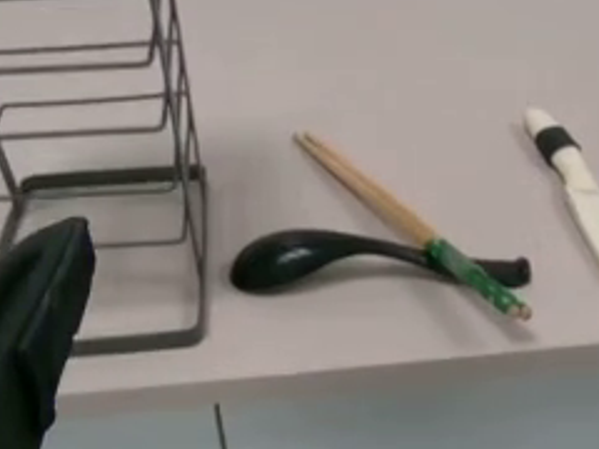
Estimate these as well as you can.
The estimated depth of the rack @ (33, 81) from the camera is 663 mm.
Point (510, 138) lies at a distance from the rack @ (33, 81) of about 368 mm.
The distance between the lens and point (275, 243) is 448 mm.
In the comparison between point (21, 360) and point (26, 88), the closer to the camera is point (21, 360).
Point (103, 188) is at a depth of 536 mm.
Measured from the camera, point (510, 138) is 567 mm away.
